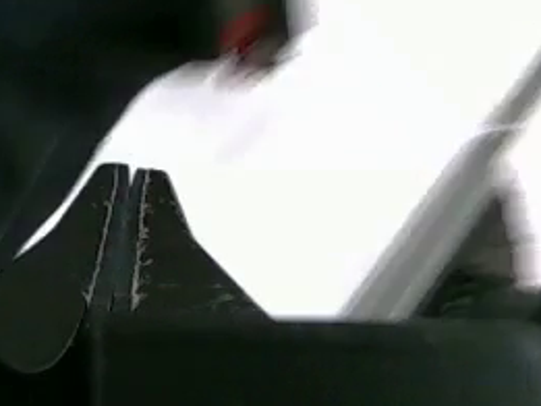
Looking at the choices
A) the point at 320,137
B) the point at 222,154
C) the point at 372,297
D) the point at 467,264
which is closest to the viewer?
the point at 222,154

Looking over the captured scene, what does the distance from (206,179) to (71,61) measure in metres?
0.110

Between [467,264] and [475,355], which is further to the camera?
[467,264]

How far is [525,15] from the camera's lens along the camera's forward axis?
592 millimetres

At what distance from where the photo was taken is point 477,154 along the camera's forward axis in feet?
1.834

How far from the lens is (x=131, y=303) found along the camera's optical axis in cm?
8.5

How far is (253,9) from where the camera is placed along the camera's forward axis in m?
0.209

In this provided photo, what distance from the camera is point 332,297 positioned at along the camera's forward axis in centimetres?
44.6

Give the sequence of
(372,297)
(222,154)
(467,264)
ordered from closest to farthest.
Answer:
(222,154) < (372,297) < (467,264)

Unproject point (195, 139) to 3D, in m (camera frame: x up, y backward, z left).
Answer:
(0.027, -0.344, 0.032)

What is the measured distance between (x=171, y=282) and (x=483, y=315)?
45.0 cm

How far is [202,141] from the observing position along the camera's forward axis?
1.141 ft

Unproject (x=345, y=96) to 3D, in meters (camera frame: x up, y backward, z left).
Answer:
(0.056, -0.428, -0.038)

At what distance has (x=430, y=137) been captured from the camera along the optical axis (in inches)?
19.91

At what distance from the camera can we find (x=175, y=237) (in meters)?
0.107

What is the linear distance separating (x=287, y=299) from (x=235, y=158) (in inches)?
3.33

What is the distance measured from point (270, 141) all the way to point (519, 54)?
284 mm

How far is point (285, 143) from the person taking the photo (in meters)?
0.393

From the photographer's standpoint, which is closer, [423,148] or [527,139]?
[423,148]

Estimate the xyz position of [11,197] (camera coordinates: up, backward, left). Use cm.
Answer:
(0.1, -27.0, 8.8)

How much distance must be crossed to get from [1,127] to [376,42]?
9.54 inches

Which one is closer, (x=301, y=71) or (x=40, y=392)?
(x=40, y=392)

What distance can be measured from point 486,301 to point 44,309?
1.556 ft
